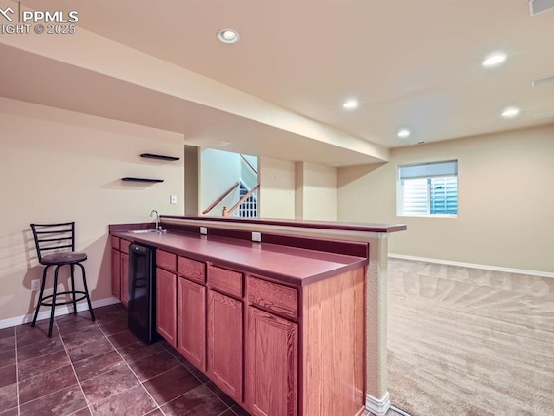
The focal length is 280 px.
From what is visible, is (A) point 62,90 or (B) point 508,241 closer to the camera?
(A) point 62,90

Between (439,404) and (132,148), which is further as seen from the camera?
(132,148)

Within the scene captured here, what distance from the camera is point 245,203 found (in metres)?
7.04

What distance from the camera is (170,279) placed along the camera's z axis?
2210 millimetres

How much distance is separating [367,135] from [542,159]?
115 inches

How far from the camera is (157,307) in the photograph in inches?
94.1

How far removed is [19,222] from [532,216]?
7564 millimetres

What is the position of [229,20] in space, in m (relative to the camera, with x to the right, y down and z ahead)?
(-0.36, -1.42, 2.07)

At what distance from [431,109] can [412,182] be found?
2878 mm

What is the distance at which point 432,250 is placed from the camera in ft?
20.1

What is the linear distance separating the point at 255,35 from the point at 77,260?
274 cm

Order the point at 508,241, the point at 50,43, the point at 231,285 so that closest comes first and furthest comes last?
the point at 231,285 < the point at 50,43 < the point at 508,241

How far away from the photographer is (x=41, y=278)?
2955 mm

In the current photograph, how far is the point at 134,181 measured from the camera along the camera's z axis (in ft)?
12.0

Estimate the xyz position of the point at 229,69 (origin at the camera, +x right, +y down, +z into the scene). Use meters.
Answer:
(-0.49, -1.40, 2.79)

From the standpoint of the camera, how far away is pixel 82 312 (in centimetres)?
315

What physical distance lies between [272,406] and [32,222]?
315 centimetres

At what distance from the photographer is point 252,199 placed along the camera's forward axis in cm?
717

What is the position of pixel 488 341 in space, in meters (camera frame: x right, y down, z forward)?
(1.94, 1.23, 2.61)

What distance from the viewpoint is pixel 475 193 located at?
5.59 m

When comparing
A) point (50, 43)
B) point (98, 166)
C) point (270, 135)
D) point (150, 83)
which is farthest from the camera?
point (270, 135)

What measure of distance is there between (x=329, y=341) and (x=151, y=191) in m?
3.33

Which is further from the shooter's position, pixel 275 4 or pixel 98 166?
pixel 98 166
